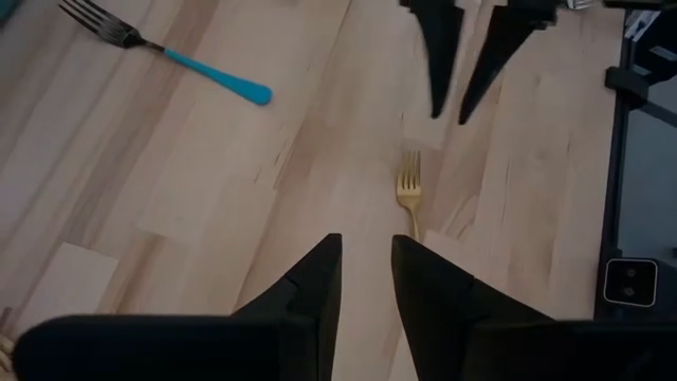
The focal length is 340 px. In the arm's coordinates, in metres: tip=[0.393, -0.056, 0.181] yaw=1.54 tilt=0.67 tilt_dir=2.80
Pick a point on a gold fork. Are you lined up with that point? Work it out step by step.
Gold fork: at (408, 193)
Where the gripper would land, going straight down: (300, 278)
Offset right in the image ≈ 0.097 m
Offset up in the image ≈ 0.079 m
Image right, in the arm's axes = (cos(yaw), sin(yaw)) = (cos(1.54), sin(1.54)) = (0.031, 1.000)
Image up, in the arm's axes = (-sin(yaw), cos(yaw)) = (-1.000, 0.031)
Move = offset right × image right + offset up × image up = 0.097 × (0.031, 1.000) + 0.079 × (-1.000, 0.031) = (-0.076, 0.099) m
Target = tip + move = (0.393, -0.056) + (-0.076, 0.099) = (0.317, 0.043) m
Length of the move = √((-0.076)² + 0.099²) = 0.125 m
Lined up (within 0.02 m)? 0.125 ≥ 0.02, so no
